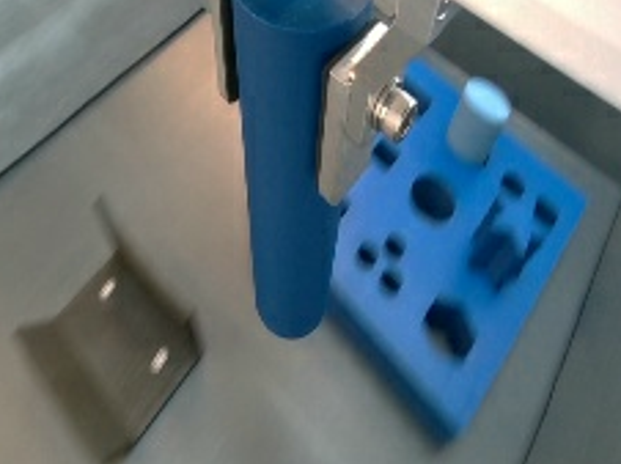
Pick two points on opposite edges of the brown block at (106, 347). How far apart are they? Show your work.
Real size ≈ 11.8 cm
Opposite edges: (68, 306), (161, 407)
Apparent size = sqrt((161 - 68)^2 + (407 - 306)^2) = 137 px
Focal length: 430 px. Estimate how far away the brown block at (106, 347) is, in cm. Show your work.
Distance = focal length * real size / apparent size = 430 * 11.8 / 137 = 37.0 cm
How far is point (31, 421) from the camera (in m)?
0.367
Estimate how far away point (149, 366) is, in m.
0.382
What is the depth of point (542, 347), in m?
0.401
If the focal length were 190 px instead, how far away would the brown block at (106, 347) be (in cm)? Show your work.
Distance = focal length * real size / apparent size = 190 * 11.8 / 137 = 16.4 cm
